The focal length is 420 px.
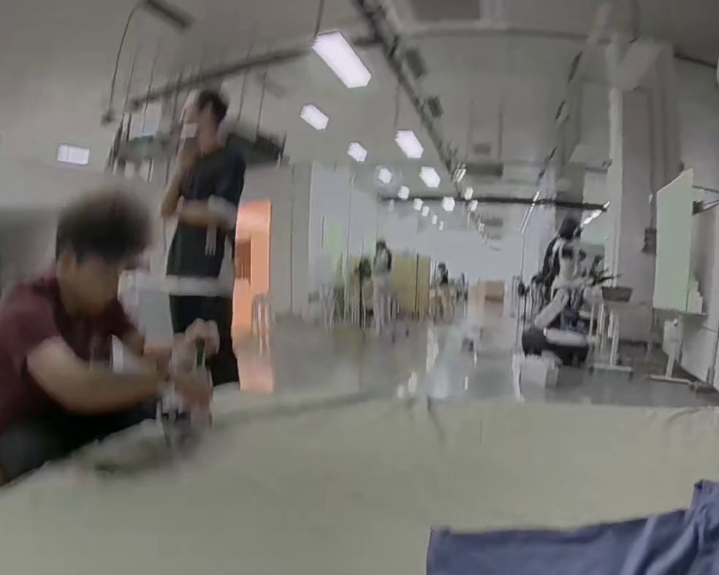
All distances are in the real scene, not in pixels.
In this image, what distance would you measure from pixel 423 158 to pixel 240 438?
25.483 ft

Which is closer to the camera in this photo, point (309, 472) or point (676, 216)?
point (309, 472)

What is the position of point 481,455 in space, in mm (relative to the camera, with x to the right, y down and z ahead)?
(234, 325, 738)

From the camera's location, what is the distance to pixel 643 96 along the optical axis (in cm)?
516.8

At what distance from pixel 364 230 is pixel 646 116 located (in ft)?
17.379

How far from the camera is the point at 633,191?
524.7 cm

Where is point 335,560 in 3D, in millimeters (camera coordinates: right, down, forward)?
(-42, 333, 440)

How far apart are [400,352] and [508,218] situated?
4124mm

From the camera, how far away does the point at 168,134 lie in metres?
7.073

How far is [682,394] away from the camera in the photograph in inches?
106.69

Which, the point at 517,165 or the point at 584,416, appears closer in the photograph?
the point at 584,416

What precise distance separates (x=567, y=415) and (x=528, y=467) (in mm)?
370

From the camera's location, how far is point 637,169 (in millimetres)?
5234

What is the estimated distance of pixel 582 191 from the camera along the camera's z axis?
6899mm

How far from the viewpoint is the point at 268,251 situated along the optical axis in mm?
7784

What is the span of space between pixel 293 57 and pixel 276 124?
2951 millimetres

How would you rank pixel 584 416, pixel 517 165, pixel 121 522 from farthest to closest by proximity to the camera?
pixel 517 165 → pixel 584 416 → pixel 121 522

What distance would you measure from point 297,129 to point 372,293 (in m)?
3.803

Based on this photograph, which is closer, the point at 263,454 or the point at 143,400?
the point at 263,454

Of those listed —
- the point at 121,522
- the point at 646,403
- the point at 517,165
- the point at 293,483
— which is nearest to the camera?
the point at 121,522

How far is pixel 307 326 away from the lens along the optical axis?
6950 mm

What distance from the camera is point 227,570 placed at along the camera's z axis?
424mm

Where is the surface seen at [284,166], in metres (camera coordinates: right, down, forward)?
(-1.446, -2.310, 7.807)
